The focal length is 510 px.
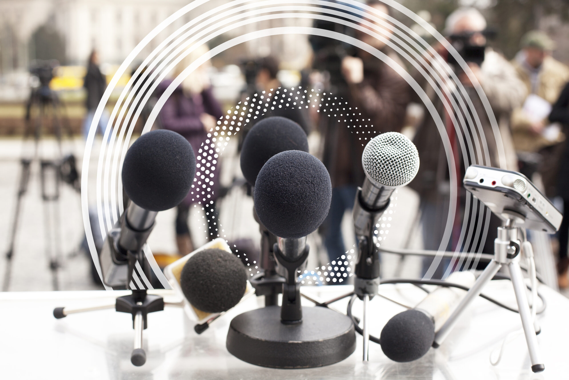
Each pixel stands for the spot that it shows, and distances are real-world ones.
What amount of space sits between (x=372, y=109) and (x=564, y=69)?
3016 mm

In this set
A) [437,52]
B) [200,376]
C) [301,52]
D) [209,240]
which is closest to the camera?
[200,376]

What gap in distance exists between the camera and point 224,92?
8.96 ft

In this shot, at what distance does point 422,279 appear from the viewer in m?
0.94

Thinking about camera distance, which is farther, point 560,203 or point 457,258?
point 560,203

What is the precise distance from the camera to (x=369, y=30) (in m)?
0.93

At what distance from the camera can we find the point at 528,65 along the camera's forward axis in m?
3.26

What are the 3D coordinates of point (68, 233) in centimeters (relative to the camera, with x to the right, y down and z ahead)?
(-153, 31, 359)

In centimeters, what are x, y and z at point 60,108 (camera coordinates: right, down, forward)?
(-111, -40, 252)

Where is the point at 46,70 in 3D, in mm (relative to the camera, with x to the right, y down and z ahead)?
(-917, -461, 1962)

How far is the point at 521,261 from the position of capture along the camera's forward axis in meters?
1.09

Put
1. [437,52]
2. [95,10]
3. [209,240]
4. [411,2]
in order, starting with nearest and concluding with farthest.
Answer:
[209,240] → [437,52] → [95,10] → [411,2]

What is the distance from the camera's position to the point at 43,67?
6.57ft

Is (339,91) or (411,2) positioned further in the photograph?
(411,2)

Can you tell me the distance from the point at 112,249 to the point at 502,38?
9402 millimetres

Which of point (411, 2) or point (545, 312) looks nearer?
point (545, 312)

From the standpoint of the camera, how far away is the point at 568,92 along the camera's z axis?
265 centimetres

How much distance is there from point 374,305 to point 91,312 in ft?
1.74

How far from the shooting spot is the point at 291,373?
0.72 metres

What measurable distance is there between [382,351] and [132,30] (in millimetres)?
1149

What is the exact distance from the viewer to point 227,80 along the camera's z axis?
2.70 meters

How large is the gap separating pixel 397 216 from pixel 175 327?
445 millimetres

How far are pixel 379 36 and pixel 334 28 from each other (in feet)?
0.33
